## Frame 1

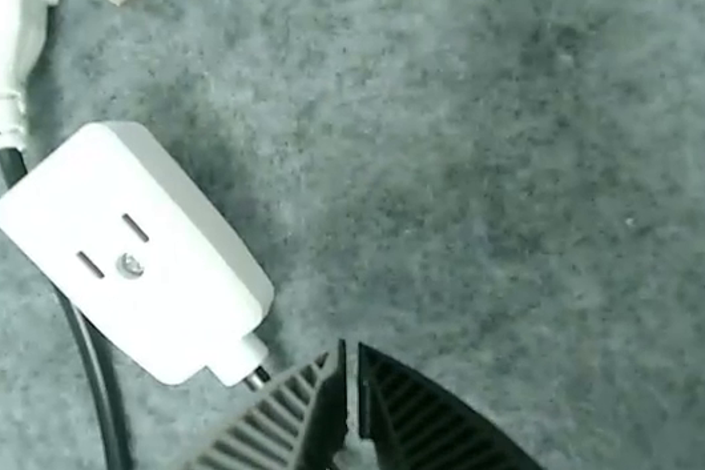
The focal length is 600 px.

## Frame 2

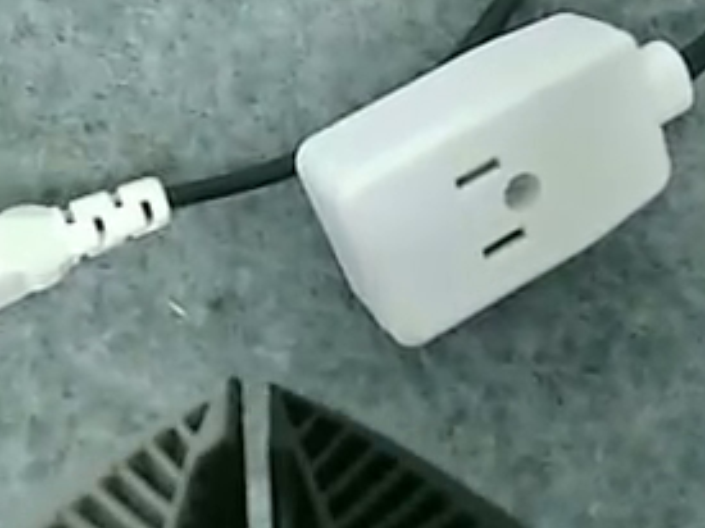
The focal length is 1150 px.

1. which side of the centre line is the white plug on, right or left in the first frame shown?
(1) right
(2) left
(2) left
